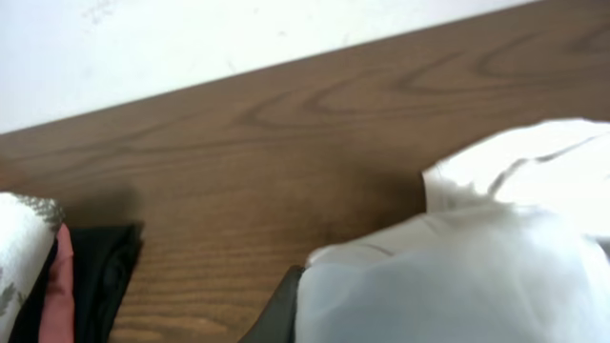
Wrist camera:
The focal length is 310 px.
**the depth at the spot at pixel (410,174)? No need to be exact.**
Estimated at 12 in.

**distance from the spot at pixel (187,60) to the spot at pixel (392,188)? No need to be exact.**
About 13 in apart.

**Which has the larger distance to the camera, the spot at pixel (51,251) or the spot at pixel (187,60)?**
I think the spot at pixel (187,60).

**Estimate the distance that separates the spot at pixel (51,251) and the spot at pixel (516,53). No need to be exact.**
I get 21 in.

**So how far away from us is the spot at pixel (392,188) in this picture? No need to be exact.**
That's 12 in.

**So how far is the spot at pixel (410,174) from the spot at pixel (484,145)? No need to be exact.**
It's about 3 in.

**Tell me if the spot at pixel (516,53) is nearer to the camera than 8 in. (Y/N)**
N

